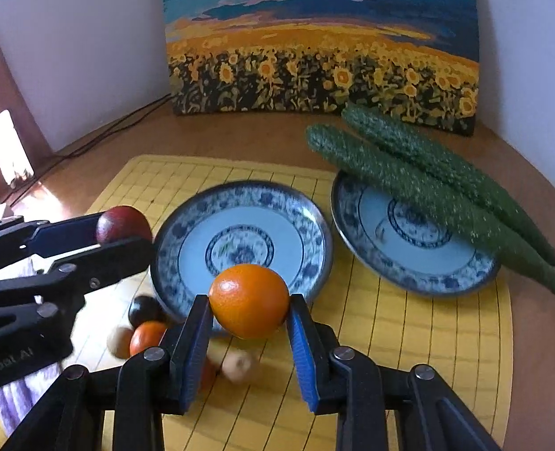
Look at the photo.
Question: Which is closer to where the photo was taken from, the spot at pixel 297,47 or the spot at pixel 87,134?
Answer: The spot at pixel 297,47.

Question: Not the pixel distance, the real one: how far is the spot at pixel 297,47 from the spot at pixel 18,239? [cm] Roughly is fine.
Answer: 39cm.

Question: Measure how far the spot at pixel 248,107 and the spot at pixel 87,134 are from each other. [cm] Roughly is fine.
Answer: 36cm.

Question: please estimate depth for the spot at pixel 18,239
[cm] Roughly is fine.
Answer: 10cm.

Question: Quick sanity check: the spot at pixel 329,66 more than 20cm out from the camera? (Y/N)
Answer: Y.

Question: How much distance separates the camera from the spot at pixel 239,339? [cm] Roughly is fine.
Answer: 18cm.

Question: Which one is less deep in the scene, the spot at pixel 300,345 or the spot at pixel 248,107?
Answer: The spot at pixel 300,345.

